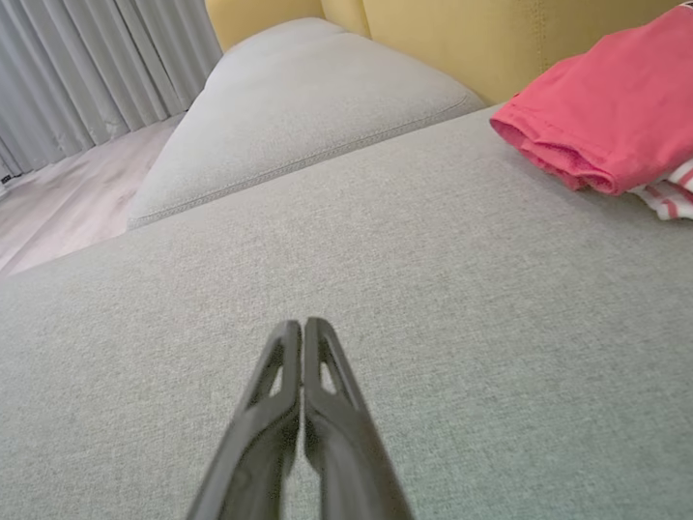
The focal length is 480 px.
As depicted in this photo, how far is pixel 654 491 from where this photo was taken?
15.1 centimetres

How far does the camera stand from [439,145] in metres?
0.408

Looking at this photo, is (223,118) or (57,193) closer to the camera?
(223,118)

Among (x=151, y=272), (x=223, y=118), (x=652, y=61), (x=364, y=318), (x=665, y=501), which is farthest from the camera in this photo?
(x=223, y=118)

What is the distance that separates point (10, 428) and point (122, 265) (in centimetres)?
16.3

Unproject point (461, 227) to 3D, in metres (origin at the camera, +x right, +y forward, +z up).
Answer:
(0.065, 0.283, 0.018)

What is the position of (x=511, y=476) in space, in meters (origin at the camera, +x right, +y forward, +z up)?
(0.057, 0.164, -0.074)

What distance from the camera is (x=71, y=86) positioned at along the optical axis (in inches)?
131.26

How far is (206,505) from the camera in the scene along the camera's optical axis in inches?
2.32

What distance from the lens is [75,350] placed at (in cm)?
28.5

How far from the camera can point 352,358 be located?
220 millimetres

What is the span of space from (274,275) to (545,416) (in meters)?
0.170

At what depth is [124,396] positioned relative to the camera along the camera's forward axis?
23.7cm

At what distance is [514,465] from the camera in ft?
0.546

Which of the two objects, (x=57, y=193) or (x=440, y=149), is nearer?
(x=440, y=149)

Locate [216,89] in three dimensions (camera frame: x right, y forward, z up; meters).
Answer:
(-0.337, 1.243, 0.442)

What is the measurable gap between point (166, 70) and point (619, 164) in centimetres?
370.2

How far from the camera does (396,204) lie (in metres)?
0.326

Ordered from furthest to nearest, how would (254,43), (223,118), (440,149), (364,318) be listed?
1. (254,43)
2. (223,118)
3. (440,149)
4. (364,318)

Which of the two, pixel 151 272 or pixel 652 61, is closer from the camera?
pixel 652 61

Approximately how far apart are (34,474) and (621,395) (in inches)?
10.28

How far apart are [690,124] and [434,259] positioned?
13.6 centimetres

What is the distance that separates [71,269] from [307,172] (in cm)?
23.7
